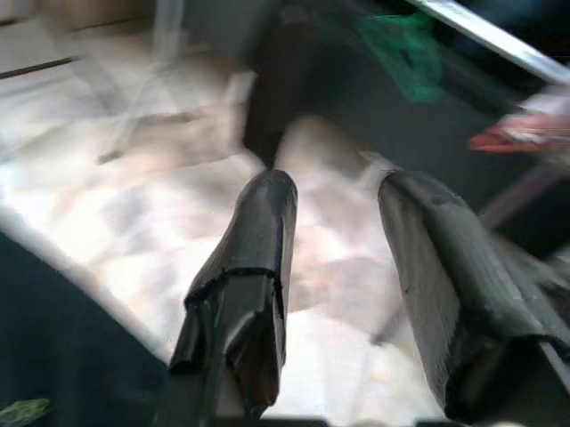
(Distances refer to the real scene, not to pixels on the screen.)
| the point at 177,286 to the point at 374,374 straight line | 628 mm |
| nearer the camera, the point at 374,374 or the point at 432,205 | the point at 432,205 |
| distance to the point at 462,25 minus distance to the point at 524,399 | 833 mm |
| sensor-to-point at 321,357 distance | 1029 mm |
